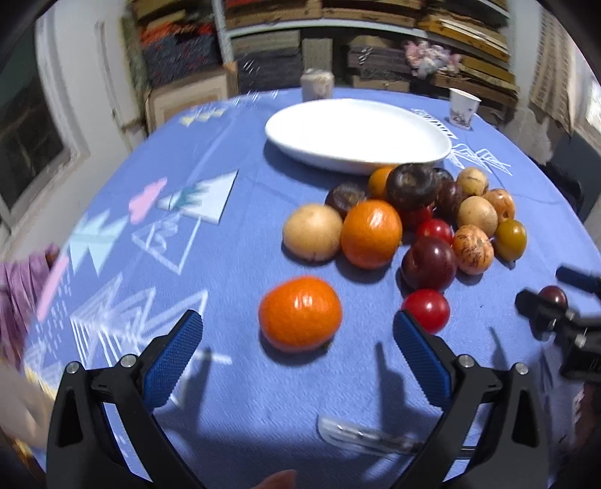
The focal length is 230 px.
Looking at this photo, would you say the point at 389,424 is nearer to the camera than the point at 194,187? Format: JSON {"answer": true}
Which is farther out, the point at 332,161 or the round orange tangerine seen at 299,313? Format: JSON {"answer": "point at 332,161"}
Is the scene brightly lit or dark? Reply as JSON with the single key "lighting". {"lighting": "bright"}
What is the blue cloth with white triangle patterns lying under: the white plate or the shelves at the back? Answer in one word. Plate
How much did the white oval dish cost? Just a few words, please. Can't tell from the photo.
